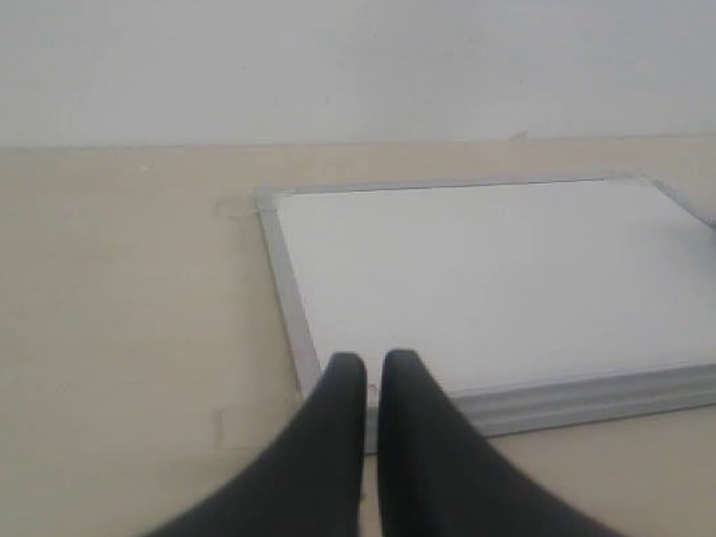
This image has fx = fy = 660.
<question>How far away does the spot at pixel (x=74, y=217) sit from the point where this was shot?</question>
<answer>Approximately 53.6 centimeters.</answer>
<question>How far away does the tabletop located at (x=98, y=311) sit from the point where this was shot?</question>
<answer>Approximately 43.9 centimeters.</answer>
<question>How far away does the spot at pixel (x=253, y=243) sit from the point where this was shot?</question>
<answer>Approximately 51.9 centimeters.</answer>
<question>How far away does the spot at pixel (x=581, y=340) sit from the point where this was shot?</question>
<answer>Approximately 43.6 centimeters.</answer>
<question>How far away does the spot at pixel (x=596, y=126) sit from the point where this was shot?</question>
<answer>Approximately 75.7 centimeters.</answer>
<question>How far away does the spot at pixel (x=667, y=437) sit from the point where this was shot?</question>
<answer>Approximately 37.1 centimeters.</answer>
